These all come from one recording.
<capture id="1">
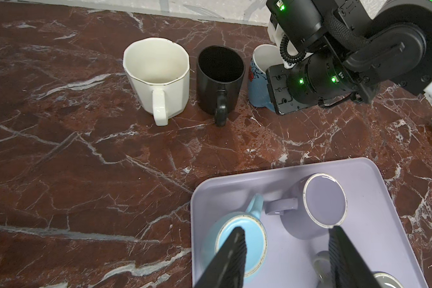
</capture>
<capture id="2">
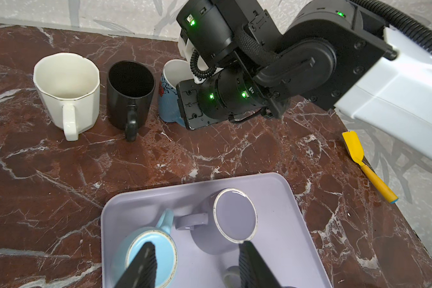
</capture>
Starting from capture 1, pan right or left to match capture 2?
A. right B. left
A.
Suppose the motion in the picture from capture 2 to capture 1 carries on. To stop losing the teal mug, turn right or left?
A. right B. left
A.
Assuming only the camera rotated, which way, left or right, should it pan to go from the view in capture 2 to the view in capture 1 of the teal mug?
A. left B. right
A.
